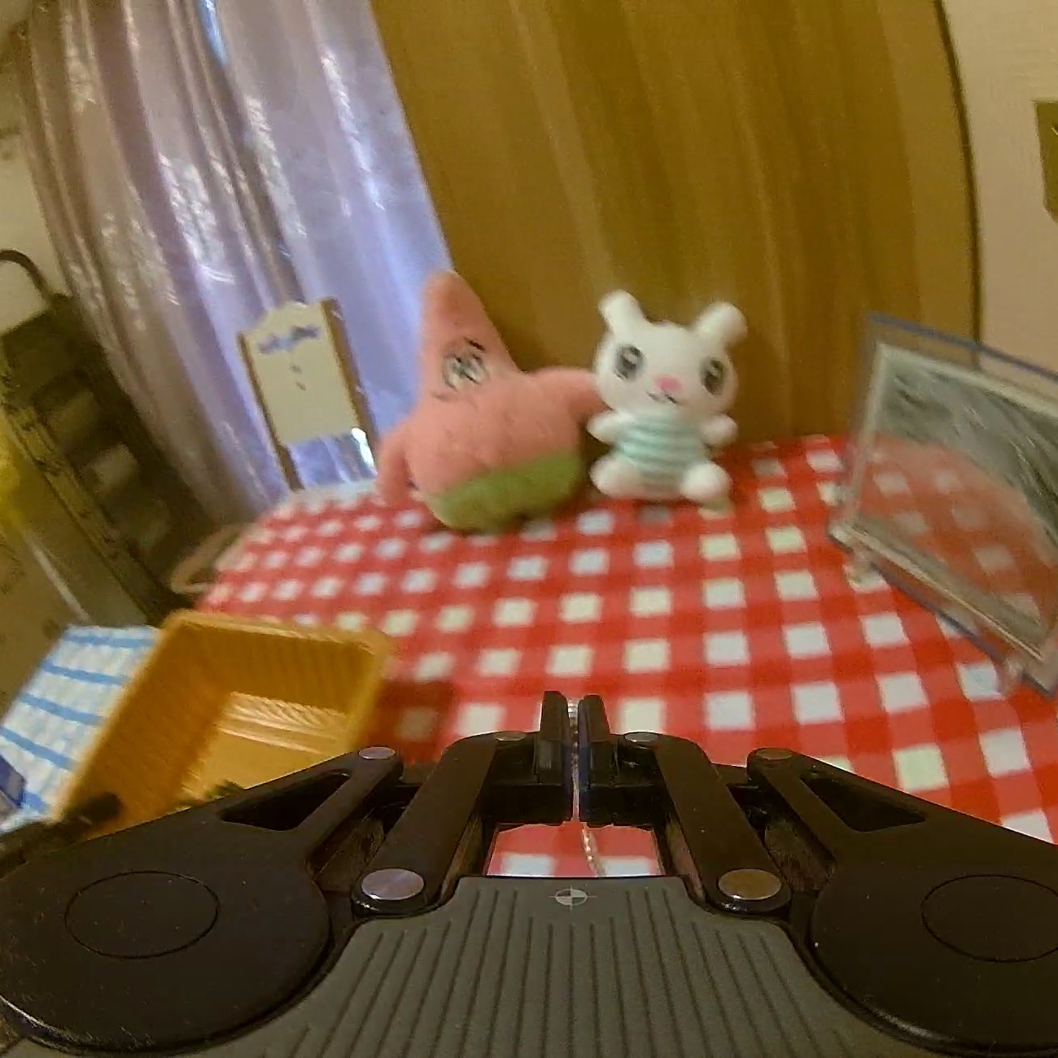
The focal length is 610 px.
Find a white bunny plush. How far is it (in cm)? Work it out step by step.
Position in the image: (668, 383)
Edge pixels: (654, 500), (672, 323)
Size in pixels = sqrt((672 - 654)**2 + (500 - 323)**2) = 178 px
True size ~ 15.6 cm
Depth = focal length * true size / size in pixels = 610 * 15.6 / 178 = 53.5 cm
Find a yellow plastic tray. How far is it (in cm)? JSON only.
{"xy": [216, 677], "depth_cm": 44.7}
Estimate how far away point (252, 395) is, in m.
1.64
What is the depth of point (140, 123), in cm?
111.4
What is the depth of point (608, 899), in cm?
5.5
